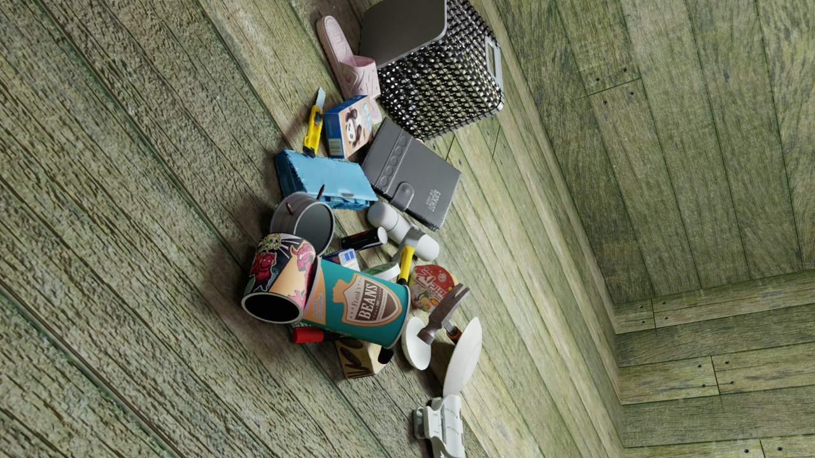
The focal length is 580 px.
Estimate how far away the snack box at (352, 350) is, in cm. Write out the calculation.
Edge pixels: (332, 252), (364, 377)
Real size across the view ~ 21.2 cm
Size in pixels = sqrt((364 - 332)**2 + (377 - 252)**2) = 129 px
Depth = focal length * real size / size in pixels = 580 * 21.2 / 129 = 95.3 cm
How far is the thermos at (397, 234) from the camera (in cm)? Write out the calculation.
Edge pixels: (369, 206), (437, 256)
Real size across the view ~ 17.6 cm
Size in pixels = sqrt((437 - 369)**2 + (256 - 206)**2) = 84 px
Depth = focal length * real size / size in pixels = 580 * 17.6 / 84 = 121.5 cm
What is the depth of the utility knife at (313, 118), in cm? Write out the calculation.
Edge pixels: (321, 88), (308, 156)
Real size across the view ~ 12.2 cm
Size in pixels = sqrt((321 - 308)**2 + (156 - 88)**2) = 69 px
Depth = focal length * real size / size in pixels = 580 * 12.2 / 69 = 102.6 cm
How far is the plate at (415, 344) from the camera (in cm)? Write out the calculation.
Edge pixels: (409, 319), (424, 369)
Real size across the view ~ 10.4 cm
Size in pixels = sqrt((424 - 409)**2 + (369 - 319)**2) = 52 px
Depth = focal length * real size / size in pixels = 580 * 10.4 / 52 = 116.0 cm
